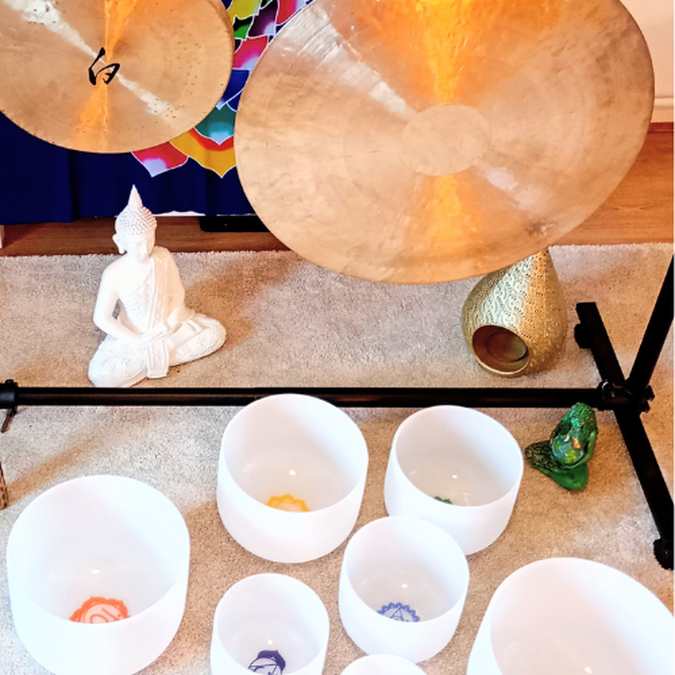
[INFO] distance camera to the white buddha statue: 8.3 ft
[INFO] distance camera to the gold textured vessel: 8.4 ft
[INFO] distance camera to the small white singing bowl at (290,478): 8.0 ft
[INFO] distance camera to the spot at pixel (620,483): 8.1 ft
